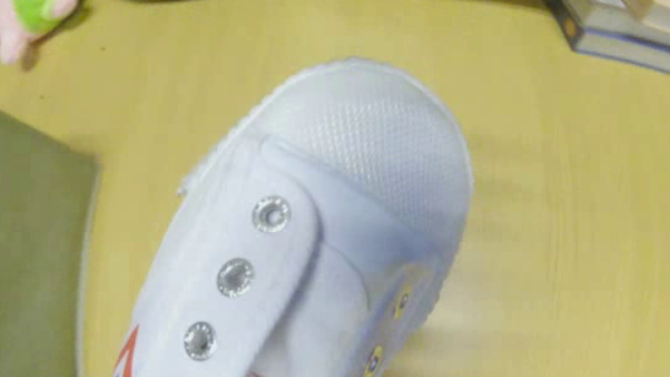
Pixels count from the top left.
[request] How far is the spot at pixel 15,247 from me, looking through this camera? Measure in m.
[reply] 0.236 metres.
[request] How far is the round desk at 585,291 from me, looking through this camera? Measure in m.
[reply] 0.267 metres.
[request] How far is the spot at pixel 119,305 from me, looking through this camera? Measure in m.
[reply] 0.309 metres.
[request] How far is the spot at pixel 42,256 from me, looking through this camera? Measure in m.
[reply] 0.266 metres.
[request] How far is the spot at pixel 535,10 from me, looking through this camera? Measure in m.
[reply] 0.360 metres.
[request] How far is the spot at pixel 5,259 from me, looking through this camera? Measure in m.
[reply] 0.224 metres.
